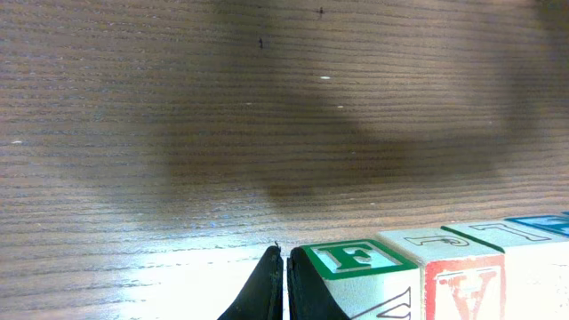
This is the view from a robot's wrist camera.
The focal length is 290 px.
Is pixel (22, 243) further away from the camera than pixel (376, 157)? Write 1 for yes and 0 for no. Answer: 0
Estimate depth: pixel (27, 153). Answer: 122 mm
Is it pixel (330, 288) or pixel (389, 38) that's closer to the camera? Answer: pixel (330, 288)
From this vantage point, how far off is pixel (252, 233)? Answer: 148 mm
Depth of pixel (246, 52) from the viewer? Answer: 144 mm
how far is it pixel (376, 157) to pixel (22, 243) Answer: 174 mm
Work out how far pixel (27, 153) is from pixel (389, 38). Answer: 187 mm
